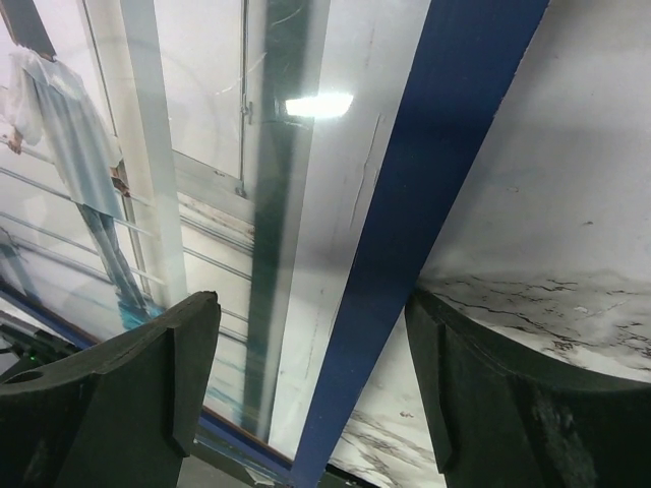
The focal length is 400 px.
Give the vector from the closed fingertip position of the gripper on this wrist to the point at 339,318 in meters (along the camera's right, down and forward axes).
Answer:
(0.011, 0.010, 0.016)

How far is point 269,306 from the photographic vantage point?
0.622 feet

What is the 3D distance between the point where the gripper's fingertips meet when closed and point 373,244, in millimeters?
33

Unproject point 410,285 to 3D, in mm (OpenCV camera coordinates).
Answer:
(28, 13, 136)

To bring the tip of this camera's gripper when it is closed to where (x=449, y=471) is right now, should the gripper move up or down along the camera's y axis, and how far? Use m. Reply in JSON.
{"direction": "down", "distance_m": 0.038}

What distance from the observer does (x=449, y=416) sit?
10.1 cm

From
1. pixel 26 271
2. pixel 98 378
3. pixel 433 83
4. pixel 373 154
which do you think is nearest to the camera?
pixel 98 378

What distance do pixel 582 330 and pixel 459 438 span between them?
63 mm

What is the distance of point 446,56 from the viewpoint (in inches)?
3.58

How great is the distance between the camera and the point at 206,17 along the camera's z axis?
0.379ft

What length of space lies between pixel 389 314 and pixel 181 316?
74 millimetres

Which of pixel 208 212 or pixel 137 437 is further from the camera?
pixel 208 212

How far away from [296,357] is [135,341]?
12.1cm

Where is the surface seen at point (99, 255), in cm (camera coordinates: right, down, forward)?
(-13.7, 0.6, 23.8)

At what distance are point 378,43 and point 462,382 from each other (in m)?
0.08

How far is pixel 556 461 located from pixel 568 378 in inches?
0.54

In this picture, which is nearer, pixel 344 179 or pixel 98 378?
pixel 98 378

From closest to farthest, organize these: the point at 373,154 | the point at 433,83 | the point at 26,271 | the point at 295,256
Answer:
the point at 433,83 → the point at 373,154 → the point at 295,256 → the point at 26,271

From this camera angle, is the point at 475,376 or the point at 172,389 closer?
the point at 475,376

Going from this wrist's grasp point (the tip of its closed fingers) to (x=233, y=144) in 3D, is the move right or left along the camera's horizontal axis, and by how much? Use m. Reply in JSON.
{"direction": "left", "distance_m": 0.027}

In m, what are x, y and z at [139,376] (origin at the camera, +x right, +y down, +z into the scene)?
(-0.041, 0.028, 0.086)

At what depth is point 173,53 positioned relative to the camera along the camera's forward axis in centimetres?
12.8

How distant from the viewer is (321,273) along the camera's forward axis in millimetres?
160

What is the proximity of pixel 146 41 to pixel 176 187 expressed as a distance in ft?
0.19

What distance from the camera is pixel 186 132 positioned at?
14.6 cm

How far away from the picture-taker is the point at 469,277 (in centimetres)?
13.4

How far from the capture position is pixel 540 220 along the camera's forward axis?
0.363 ft
